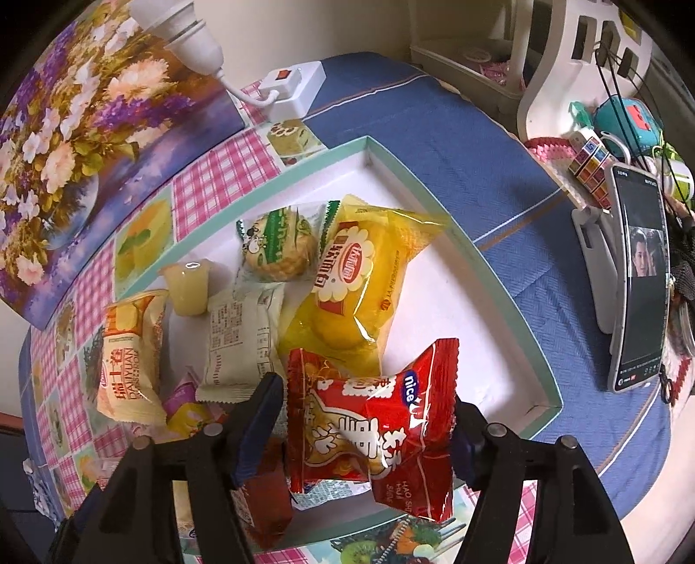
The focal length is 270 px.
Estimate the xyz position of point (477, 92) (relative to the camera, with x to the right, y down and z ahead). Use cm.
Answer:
(17.7, -30.1, 25.4)

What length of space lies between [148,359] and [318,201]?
16.9 cm

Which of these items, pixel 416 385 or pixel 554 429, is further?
pixel 554 429

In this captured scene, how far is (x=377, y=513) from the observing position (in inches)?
4.78

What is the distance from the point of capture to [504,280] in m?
0.162

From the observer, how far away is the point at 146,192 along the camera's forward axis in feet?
0.830

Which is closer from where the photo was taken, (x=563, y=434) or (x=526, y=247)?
(x=563, y=434)

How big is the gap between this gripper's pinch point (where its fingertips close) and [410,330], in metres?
0.052

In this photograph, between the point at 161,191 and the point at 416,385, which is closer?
the point at 416,385

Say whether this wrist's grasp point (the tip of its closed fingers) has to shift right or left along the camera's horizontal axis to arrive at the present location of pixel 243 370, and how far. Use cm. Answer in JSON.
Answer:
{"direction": "left", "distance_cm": 6.3}

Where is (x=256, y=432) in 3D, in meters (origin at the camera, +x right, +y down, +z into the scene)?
(-0.032, 0.043, 0.078)

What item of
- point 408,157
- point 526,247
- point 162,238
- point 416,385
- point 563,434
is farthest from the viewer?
point 162,238

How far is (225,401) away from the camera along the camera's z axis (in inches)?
5.59

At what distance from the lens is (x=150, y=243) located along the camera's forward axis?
0.230m

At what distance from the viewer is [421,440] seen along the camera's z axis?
3.35 inches

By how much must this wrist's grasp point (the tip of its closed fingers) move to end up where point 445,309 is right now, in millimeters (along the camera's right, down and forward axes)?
(58, -34, 32)

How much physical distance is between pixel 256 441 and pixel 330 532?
0.099 m

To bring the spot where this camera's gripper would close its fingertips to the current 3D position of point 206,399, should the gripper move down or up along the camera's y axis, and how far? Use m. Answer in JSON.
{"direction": "down", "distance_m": 0.022}

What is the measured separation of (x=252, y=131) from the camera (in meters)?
0.255

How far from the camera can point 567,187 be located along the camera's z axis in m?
0.181

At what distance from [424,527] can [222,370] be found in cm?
16.6

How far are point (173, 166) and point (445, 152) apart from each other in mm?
317

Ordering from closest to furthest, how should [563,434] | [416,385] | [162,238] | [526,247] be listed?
1. [416,385]
2. [563,434]
3. [526,247]
4. [162,238]

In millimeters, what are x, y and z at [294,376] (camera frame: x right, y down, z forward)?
(-23, 29, 103)

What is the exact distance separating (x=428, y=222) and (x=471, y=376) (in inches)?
3.72

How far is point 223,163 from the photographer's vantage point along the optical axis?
0.243 m

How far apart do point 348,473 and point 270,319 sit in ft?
0.325
